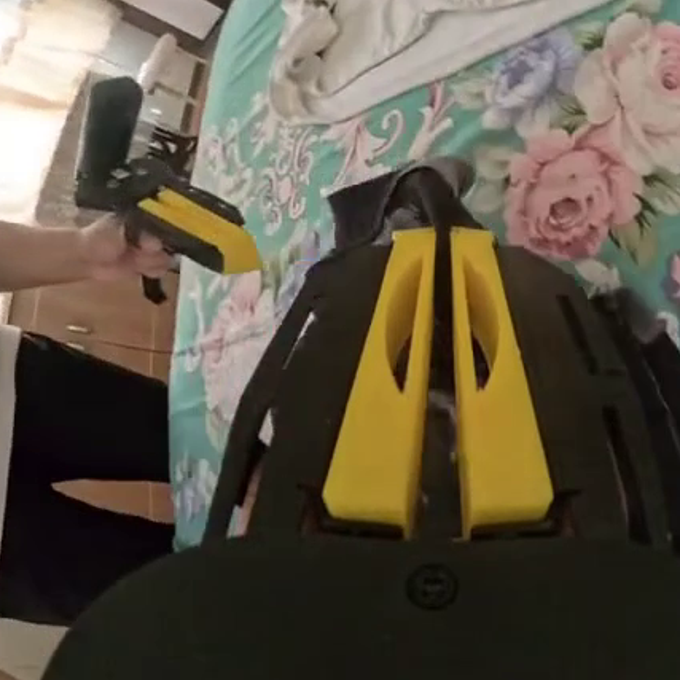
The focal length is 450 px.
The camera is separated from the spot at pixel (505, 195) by 9.3 inches.
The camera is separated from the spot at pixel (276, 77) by 16.7 inches.
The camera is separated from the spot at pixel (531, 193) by 8.8 inches.
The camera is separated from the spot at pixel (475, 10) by 10.0 inches.
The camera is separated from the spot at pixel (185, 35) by 110.5 inches.
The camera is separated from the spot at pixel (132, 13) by 99.4 inches.
